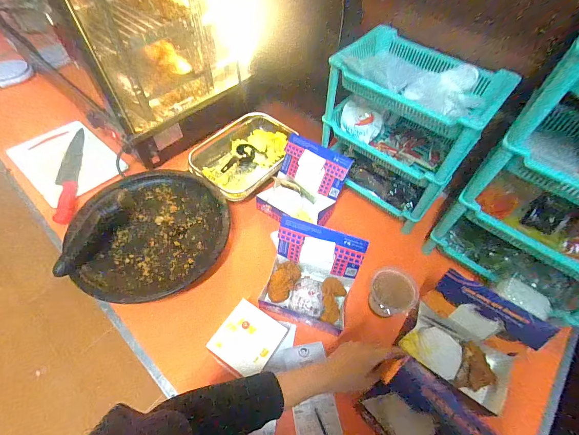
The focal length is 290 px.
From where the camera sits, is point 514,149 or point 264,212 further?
point 264,212

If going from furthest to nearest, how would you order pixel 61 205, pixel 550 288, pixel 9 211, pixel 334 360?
1. pixel 9 211
2. pixel 61 205
3. pixel 550 288
4. pixel 334 360

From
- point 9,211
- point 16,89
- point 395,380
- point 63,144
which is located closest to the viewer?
point 395,380

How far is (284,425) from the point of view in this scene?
0.50 m

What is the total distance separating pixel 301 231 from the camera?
570 millimetres

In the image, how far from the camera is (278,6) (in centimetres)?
84.2

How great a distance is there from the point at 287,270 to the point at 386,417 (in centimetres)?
30.4

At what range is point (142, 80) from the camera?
686mm

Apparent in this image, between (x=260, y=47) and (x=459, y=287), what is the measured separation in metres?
0.87

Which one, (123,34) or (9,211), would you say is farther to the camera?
(9,211)

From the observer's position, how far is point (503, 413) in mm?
510

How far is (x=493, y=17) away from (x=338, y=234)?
0.52 metres

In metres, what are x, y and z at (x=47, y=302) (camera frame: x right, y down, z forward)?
(-1.342, 0.471, 1.601)

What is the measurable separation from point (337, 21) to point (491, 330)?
0.84 metres

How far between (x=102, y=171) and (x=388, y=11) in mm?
888

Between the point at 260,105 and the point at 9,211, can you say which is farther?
the point at 9,211

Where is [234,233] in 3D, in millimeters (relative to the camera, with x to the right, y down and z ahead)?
(-136, 40, 714)

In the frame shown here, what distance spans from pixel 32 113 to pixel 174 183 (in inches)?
27.41

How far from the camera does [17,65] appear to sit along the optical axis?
104.1 cm

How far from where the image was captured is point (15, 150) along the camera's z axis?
0.82 meters

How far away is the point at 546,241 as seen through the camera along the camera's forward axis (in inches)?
23.59

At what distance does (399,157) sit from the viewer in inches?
26.31

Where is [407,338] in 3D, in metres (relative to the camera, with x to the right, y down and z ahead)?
(0.233, 0.240, 0.572)
